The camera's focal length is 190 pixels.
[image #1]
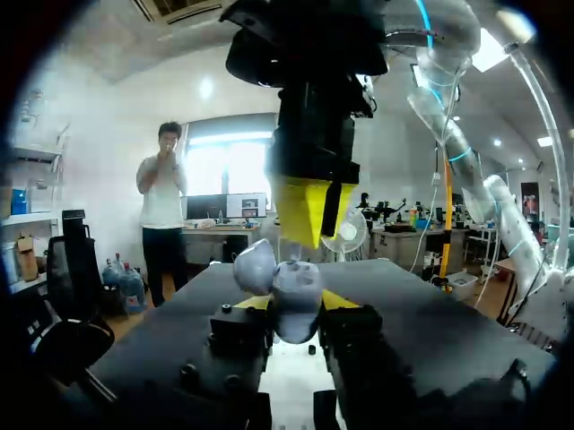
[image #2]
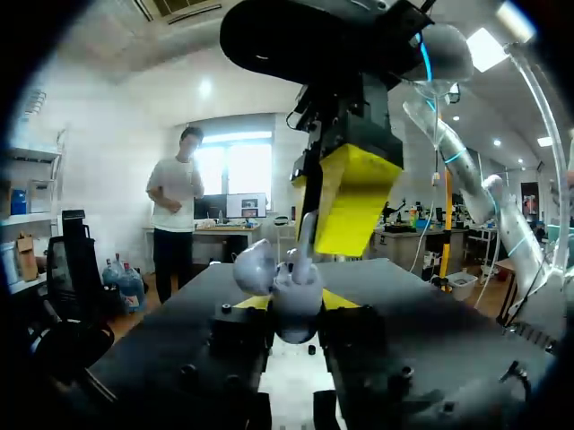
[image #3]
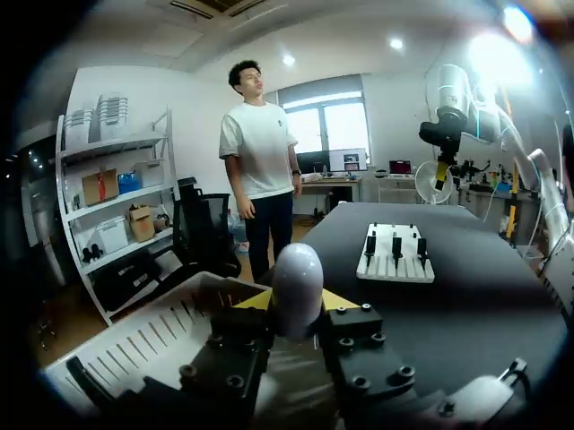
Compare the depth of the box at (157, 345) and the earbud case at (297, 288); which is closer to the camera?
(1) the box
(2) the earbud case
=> 2
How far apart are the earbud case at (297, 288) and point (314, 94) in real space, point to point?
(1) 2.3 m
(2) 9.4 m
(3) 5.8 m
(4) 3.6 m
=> 4
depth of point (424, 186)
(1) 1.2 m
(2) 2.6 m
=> 1
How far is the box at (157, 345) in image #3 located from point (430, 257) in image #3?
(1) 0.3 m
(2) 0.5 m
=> 2
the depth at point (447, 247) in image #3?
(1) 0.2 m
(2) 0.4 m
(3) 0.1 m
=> 2
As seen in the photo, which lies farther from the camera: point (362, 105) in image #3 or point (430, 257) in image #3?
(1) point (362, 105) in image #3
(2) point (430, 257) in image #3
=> 1
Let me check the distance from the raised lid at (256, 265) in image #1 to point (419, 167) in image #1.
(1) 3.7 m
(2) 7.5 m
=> 1
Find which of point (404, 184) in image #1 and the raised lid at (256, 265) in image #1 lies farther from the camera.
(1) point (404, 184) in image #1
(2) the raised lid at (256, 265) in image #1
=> 1
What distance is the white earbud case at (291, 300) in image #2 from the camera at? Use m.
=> 0.1 m.
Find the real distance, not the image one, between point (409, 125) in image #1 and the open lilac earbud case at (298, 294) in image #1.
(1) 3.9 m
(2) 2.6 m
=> 1
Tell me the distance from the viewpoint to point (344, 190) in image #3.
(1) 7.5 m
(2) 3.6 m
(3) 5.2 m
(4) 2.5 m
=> 4
